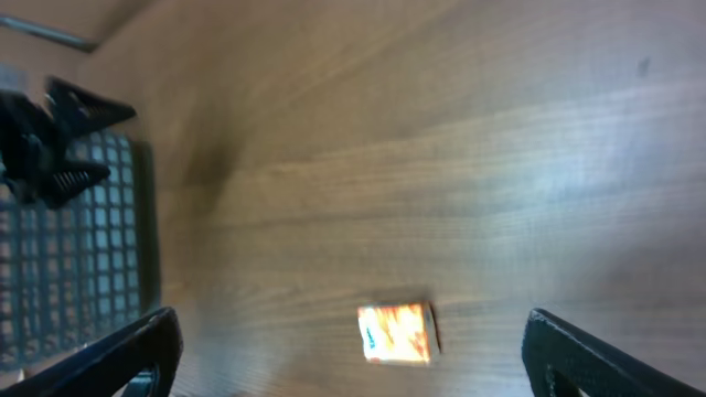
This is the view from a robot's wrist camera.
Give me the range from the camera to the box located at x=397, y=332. 346 mm
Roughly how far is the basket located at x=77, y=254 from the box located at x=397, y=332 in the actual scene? 508 mm
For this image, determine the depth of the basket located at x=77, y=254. 546 mm
